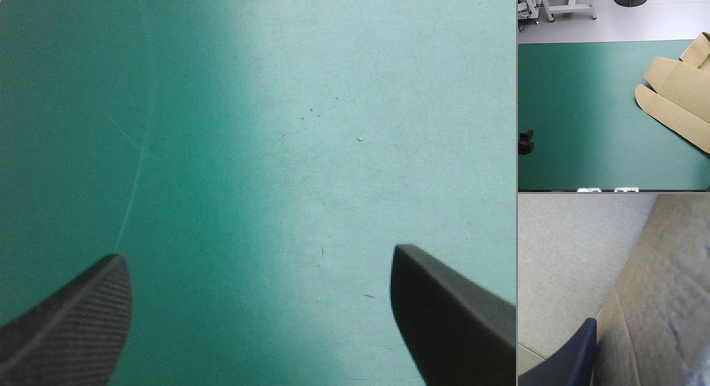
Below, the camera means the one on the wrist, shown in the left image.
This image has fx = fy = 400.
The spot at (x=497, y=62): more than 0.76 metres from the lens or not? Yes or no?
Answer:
no
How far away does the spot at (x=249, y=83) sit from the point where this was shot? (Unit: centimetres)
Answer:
about 44.1 centimetres
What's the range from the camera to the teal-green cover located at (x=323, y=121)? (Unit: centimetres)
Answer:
about 41.7 centimetres
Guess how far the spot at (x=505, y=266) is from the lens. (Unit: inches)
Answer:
about 13.6 inches
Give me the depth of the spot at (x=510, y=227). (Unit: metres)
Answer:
about 0.359 metres
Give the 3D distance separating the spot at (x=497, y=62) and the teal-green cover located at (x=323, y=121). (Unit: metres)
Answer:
about 0.202 metres
